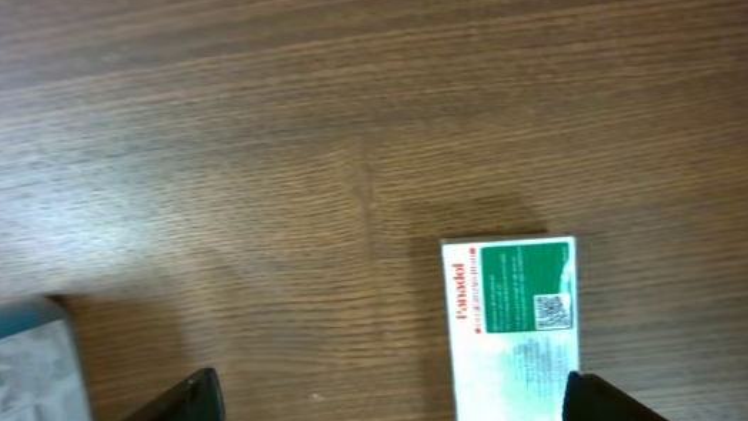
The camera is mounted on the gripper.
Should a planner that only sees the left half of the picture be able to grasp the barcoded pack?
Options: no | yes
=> yes
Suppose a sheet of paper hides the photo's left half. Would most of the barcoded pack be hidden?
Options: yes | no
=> yes
